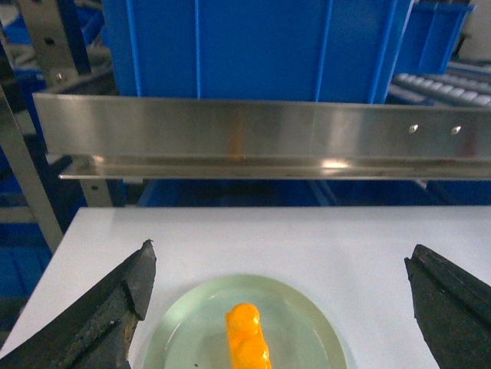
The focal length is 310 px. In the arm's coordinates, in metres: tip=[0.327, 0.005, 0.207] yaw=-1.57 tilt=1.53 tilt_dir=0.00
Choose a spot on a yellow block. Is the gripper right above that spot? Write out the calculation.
Yellow block: at (247, 337)
Going straight down, the gripper lands: below the image
Offset right in the image ~ -0.005 m
Offset up in the image ~ 0.078 m
Image right, in the arm's axes = (cos(yaw), sin(yaw)) = (cos(-1.57), sin(-1.57)) = (0.001, -1.000)
Image up, in the arm's axes = (-sin(yaw), cos(yaw)) = (1.000, 0.001)
Move = offset right * image right + offset up * image up = -0.005 * (0.001, -1.000) + 0.078 * (1.000, 0.001) = (0.078, 0.005) m
New position = tip + move = (0.327, 0.005) + (0.078, 0.005) = (0.405, 0.010) m
Length of the move = sqrt(0.078**2 + 0.005**2) = 0.078 m
Lined up (within 0.02 m)? 0.078 >= 0.02, so no
